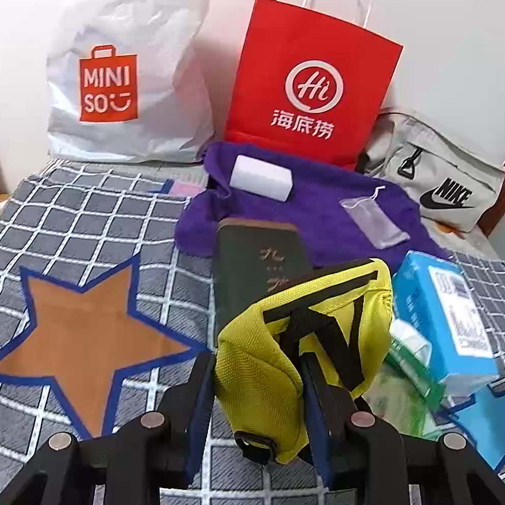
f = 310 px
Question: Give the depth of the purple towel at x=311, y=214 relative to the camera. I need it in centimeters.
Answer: 42.1 centimeters

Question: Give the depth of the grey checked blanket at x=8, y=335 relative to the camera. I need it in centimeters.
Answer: 20.1 centimeters

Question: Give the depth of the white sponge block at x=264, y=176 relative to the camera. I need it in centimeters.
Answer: 39.7 centimeters

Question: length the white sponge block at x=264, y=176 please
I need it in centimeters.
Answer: 8.4 centimeters

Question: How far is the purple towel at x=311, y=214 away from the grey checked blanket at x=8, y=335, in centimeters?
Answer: 38.8 centimeters

